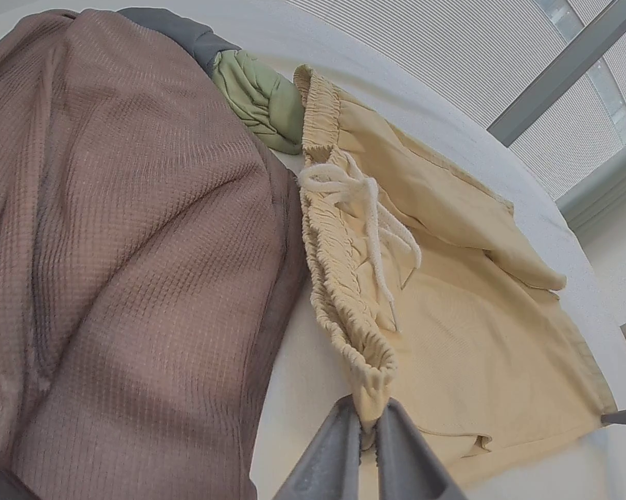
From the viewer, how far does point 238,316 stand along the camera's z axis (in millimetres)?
133

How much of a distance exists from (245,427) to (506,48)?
5.149 ft

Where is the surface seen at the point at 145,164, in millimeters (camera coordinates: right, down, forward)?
(-84, -42, 121)

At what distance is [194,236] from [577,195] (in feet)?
6.64

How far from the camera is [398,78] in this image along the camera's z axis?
65.9cm

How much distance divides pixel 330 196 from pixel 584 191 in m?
1.96

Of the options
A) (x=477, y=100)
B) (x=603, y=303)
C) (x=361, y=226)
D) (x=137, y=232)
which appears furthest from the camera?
(x=477, y=100)

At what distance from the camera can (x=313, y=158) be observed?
0.18m

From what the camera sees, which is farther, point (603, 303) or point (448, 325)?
point (603, 303)

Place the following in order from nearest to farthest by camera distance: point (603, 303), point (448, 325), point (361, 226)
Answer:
point (361, 226) < point (448, 325) < point (603, 303)

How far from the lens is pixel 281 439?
0.12 metres

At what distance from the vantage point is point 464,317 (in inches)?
7.53

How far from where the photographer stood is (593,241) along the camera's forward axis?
3.992ft

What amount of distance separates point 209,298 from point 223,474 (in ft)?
0.26

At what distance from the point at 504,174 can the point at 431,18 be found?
789mm

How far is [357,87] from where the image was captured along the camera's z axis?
42.6cm

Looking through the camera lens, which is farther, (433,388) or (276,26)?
(276,26)

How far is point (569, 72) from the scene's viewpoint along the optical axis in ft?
2.47

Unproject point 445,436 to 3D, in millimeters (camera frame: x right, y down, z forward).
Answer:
(75, 113, 124)

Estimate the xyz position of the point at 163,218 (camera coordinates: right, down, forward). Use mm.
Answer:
(-69, -15, 117)

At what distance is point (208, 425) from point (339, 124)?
197 mm

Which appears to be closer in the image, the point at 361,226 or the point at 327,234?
the point at 327,234

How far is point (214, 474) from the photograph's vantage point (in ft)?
0.28
